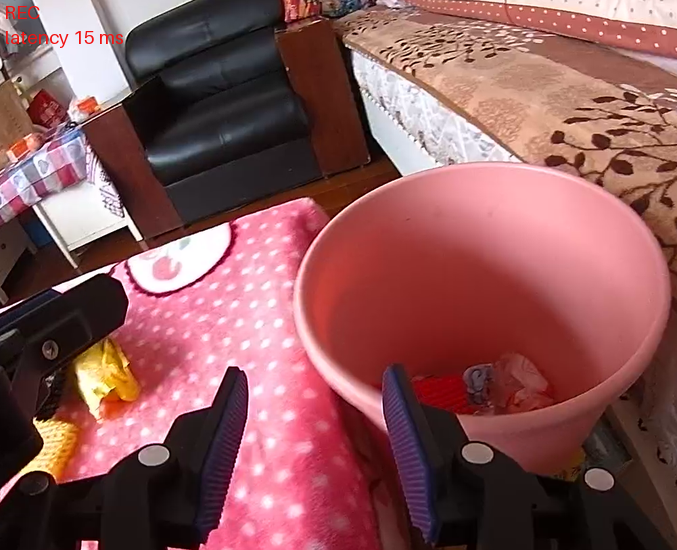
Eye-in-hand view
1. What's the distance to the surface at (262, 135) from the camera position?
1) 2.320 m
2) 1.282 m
2) 1.282 m
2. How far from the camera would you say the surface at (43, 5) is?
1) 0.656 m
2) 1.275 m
2) 1.275 m
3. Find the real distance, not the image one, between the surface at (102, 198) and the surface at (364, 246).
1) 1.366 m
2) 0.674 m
1) 1.366 m
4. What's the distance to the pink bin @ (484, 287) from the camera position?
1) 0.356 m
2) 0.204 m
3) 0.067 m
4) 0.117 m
1) 0.356 m
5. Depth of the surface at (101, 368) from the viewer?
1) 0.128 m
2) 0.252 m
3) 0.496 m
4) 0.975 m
2) 0.252 m
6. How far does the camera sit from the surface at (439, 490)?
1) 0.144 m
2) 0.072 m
2) 0.072 m
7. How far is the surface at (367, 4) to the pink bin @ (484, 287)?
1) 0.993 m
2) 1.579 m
2) 1.579 m
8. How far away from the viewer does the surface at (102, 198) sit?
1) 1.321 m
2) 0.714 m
1) 1.321 m
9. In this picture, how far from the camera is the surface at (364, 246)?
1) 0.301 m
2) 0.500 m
1) 0.301 m
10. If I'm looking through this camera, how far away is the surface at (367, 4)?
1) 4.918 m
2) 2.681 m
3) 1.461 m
3) 1.461 m
